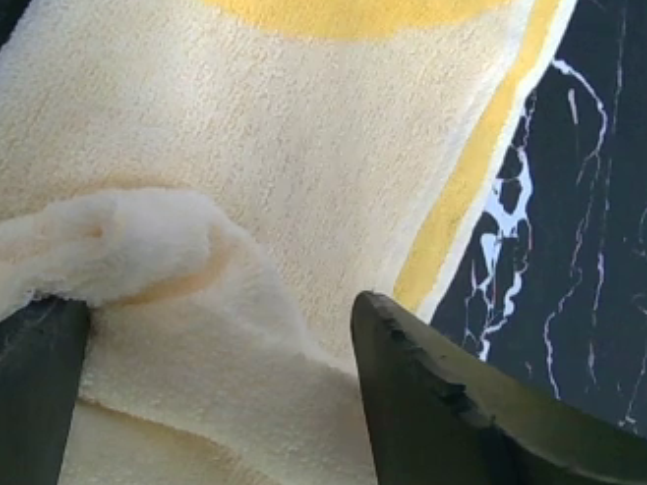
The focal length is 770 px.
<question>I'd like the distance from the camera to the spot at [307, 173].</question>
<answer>Approximately 0.180 metres.</answer>
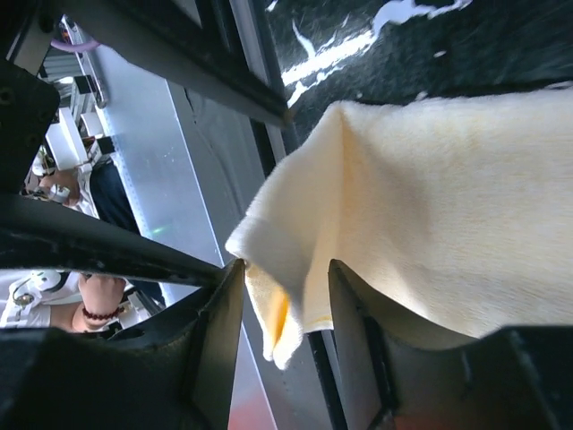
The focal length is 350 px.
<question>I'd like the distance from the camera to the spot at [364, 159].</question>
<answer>Approximately 0.149 metres.</answer>
